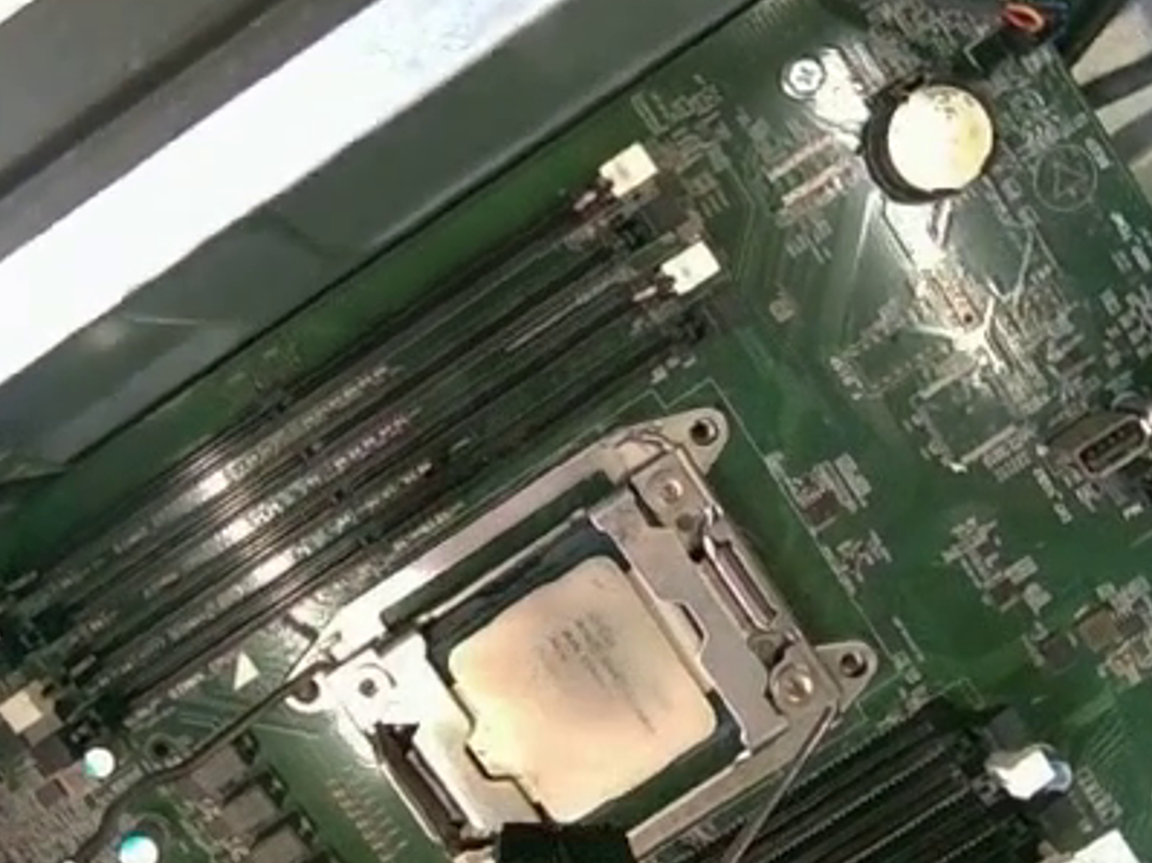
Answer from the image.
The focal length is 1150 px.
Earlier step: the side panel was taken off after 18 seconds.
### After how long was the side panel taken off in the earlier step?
18 seconds

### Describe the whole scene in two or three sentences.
A green computer motherboard is seen from above at an angle, with a processor held in a metal-framed socket near the lower middle. Long dark memory slots run diagonally beside it, and a round coin battery sits towards the top right. A pale metal case edge crosses the top left, and bright light reflects off several parts.

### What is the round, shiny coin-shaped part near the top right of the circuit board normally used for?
Powering the clock and saved settings

### The round silver coin battery at (927, 137) — how wide is it in reality (inches)?
Roughly 1.0in.

### What depth would a depth sensor at the camera report for the green motherboard at (1017, 348) (inches)?
Roughly 8.9in.

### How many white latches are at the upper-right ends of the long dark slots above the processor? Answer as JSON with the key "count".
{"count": 2}

